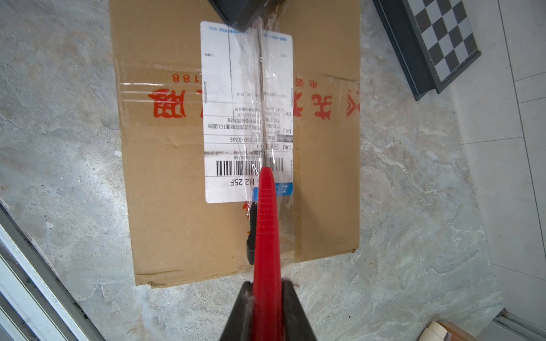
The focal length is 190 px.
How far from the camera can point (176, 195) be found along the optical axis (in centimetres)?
14.6

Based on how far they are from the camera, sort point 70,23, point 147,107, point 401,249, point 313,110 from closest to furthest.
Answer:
point 147,107
point 313,110
point 70,23
point 401,249

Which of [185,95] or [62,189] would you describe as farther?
[62,189]

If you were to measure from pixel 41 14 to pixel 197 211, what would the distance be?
0.289m

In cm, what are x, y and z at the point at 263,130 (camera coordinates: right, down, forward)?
(0.0, -4.1, 15.8)

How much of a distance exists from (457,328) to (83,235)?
2.308 ft

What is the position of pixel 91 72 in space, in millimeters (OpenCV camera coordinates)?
(-206, -128, 232)

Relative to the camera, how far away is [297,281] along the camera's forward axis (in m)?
0.325

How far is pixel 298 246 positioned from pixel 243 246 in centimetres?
4.9

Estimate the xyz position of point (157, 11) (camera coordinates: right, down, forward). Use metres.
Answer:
(-0.075, -0.115, 0.137)

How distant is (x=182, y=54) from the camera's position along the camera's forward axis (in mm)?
142

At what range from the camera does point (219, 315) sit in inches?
11.55

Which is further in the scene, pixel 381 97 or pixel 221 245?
pixel 381 97

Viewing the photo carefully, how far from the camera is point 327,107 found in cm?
17.0

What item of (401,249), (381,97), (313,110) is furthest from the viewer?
(401,249)

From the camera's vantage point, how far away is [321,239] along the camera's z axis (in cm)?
17.5

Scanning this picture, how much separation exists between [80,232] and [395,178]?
504mm

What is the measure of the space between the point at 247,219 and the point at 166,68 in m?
0.122

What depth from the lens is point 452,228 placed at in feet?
1.368

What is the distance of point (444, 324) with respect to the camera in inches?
16.21

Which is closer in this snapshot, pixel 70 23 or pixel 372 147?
pixel 70 23

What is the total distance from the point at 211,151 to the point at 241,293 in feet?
0.336

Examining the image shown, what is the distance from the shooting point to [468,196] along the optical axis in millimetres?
424
